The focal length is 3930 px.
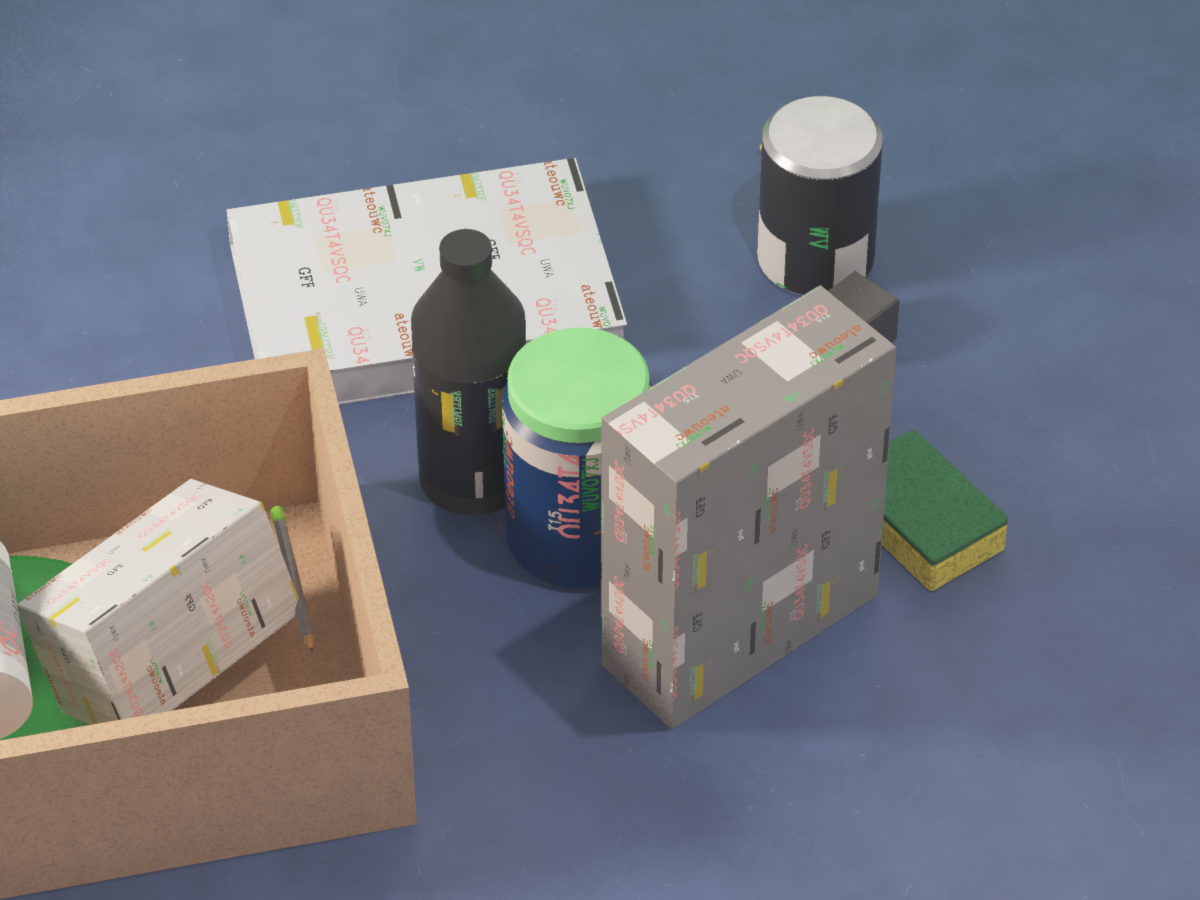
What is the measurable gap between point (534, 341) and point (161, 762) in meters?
0.34

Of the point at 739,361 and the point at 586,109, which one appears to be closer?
the point at 739,361

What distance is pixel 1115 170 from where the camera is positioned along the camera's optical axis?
255.0 centimetres

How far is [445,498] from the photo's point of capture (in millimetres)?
2343

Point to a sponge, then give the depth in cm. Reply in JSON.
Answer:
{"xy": [936, 514], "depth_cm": 230.8}

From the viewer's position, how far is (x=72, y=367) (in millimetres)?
2431

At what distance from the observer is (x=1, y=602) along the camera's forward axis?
7.037 ft

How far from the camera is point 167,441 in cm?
228.4

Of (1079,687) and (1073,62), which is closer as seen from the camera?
(1079,687)

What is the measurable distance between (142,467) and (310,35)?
457 millimetres

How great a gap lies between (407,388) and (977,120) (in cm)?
44.2

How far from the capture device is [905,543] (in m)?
2.30

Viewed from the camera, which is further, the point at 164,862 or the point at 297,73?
the point at 297,73

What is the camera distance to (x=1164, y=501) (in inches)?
92.68

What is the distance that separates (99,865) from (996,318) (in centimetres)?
68.0

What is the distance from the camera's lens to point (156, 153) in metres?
2.56

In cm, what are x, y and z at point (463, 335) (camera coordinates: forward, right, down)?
(224.5, -7.8, -6.5)

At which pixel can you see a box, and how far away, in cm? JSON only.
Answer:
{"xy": [161, 606], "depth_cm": 216.6}

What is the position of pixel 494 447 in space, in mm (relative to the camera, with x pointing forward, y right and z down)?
(2308, -62, -1)
